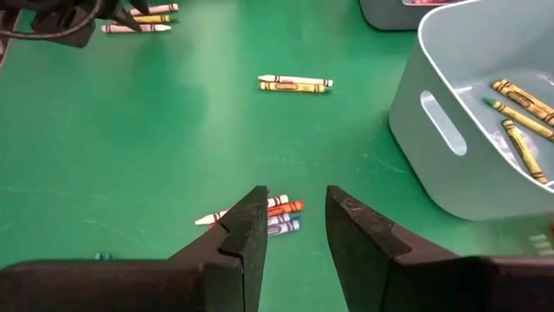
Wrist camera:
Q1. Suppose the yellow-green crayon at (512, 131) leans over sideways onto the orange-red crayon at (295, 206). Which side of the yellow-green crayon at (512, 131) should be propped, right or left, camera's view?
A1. left

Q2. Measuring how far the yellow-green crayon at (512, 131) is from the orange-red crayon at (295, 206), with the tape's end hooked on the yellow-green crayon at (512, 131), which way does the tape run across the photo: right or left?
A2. left

